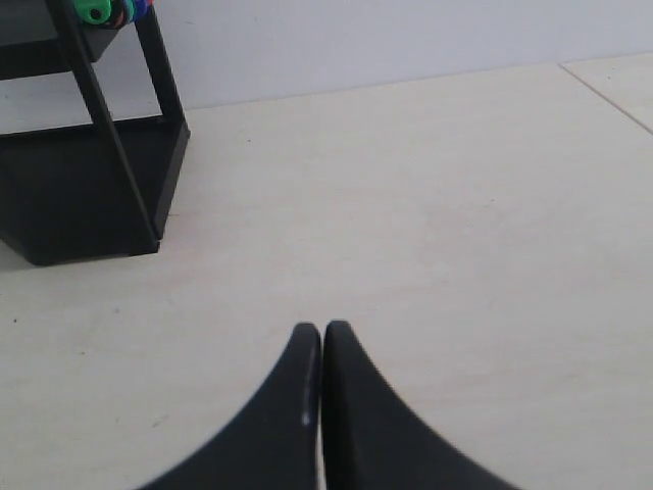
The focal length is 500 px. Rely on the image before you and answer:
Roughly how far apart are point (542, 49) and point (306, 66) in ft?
1.00

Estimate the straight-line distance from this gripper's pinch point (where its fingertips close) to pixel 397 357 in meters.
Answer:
0.21

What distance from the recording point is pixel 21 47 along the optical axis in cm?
31.6

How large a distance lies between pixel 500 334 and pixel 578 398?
57 mm

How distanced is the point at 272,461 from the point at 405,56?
639 mm

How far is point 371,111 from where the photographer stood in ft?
1.99

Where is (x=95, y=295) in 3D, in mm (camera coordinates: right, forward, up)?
(-179, 396, -56)

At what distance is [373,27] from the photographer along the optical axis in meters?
0.62

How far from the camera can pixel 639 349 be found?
0.31m

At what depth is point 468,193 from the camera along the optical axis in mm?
454

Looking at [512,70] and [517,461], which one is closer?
[517,461]

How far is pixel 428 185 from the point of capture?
471 millimetres

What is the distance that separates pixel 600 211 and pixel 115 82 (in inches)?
21.92

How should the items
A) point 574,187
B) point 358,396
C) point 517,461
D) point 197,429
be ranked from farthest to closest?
point 574,187, point 197,429, point 517,461, point 358,396

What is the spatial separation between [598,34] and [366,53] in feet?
0.97

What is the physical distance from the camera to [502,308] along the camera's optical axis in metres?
0.34

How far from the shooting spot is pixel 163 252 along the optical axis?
1.411 ft

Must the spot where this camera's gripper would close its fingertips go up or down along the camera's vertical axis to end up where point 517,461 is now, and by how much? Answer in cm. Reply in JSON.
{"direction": "down", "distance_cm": 9.2}

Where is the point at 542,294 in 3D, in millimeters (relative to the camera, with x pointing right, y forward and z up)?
(151, 351, -49)

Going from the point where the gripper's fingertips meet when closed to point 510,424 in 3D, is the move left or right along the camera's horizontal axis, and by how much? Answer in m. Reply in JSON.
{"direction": "right", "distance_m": 0.103}

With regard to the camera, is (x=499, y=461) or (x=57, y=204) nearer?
(x=499, y=461)

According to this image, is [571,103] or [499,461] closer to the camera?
[499,461]

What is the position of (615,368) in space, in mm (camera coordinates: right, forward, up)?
(172, 300, -85)

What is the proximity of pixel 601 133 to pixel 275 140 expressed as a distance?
340mm

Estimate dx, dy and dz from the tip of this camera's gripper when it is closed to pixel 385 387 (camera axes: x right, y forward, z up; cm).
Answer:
(1.1, -3.3, 0.3)

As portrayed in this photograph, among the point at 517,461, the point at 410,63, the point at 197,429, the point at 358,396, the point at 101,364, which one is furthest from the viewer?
the point at 410,63

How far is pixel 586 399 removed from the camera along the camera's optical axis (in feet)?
0.94
